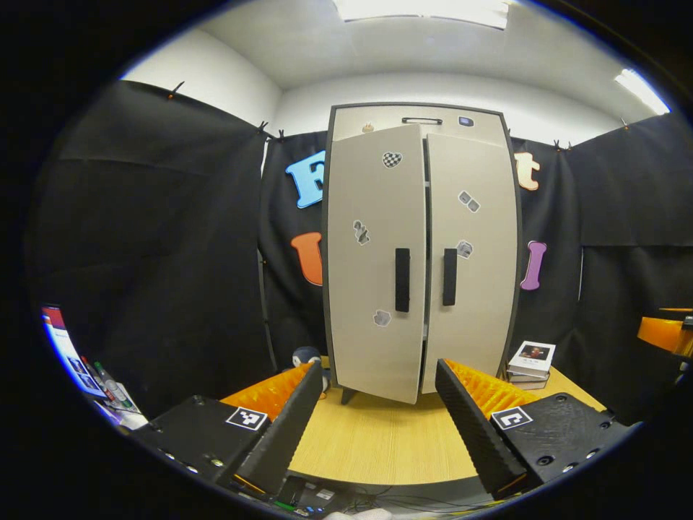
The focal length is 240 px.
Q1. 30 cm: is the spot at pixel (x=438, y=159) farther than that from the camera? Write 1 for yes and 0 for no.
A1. 1

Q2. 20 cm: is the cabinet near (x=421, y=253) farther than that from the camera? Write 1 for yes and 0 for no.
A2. 1

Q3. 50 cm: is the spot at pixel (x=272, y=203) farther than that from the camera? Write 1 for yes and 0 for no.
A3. 1

